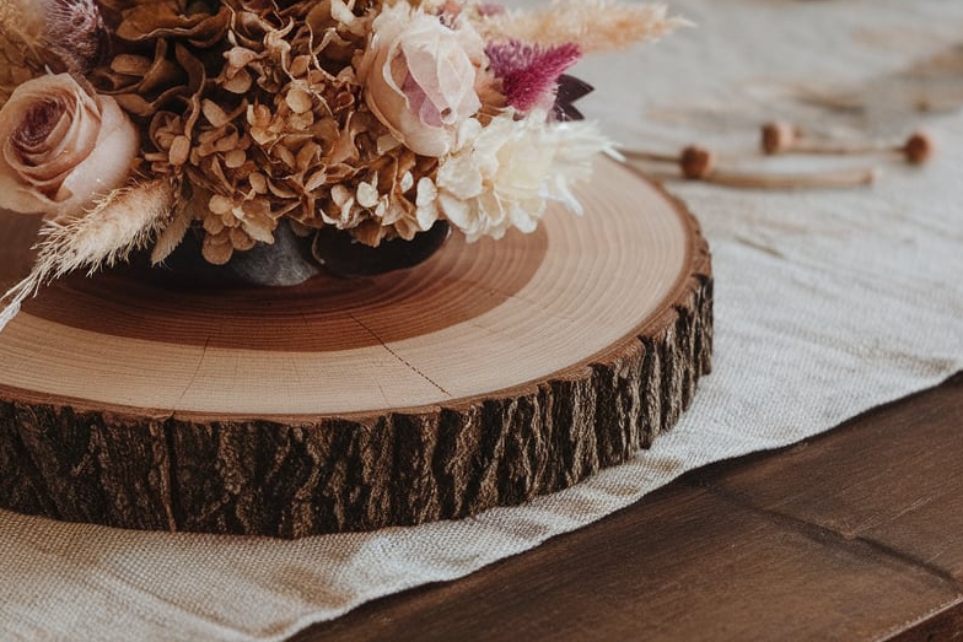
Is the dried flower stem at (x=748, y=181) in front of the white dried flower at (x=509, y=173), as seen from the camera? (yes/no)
No
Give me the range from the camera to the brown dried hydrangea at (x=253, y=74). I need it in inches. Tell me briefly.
The estimated depth of the brown dried hydrangea at (x=253, y=74) from the camera is 32in.
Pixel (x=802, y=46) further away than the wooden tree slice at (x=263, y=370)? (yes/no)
Yes
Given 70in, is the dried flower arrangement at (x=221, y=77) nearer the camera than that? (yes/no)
Yes
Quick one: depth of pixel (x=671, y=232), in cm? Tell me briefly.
Pixel (x=671, y=232) sits 90cm from the camera.
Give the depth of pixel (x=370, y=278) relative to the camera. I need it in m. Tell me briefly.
The depth of pixel (x=370, y=278) is 0.87m.
